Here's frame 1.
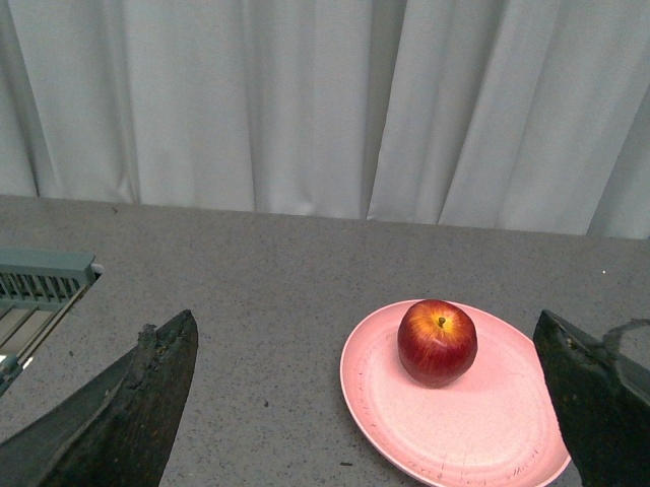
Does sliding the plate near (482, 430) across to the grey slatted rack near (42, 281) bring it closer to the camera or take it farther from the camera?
farther
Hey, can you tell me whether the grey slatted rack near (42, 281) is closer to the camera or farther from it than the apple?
farther
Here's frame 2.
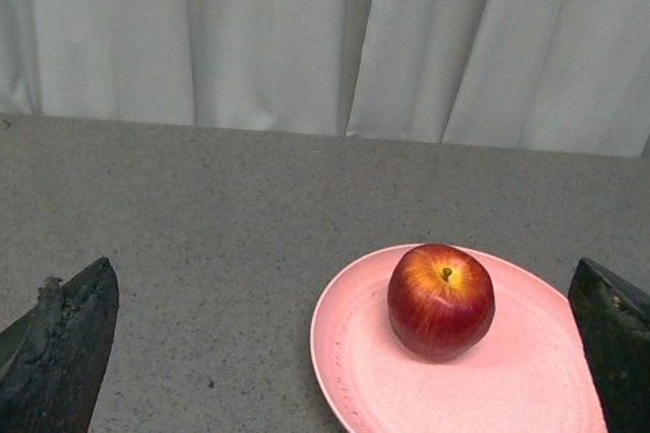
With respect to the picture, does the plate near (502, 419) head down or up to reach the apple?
up
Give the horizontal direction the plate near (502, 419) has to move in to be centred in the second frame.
left
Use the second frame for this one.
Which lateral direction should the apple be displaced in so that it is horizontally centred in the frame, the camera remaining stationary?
left
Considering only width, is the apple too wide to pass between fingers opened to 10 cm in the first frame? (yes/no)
No
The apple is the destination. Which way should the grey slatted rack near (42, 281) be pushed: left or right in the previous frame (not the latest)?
right
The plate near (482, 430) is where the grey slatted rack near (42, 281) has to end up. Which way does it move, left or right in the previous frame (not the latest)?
right
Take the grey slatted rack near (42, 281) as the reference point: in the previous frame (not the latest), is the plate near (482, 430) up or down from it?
down
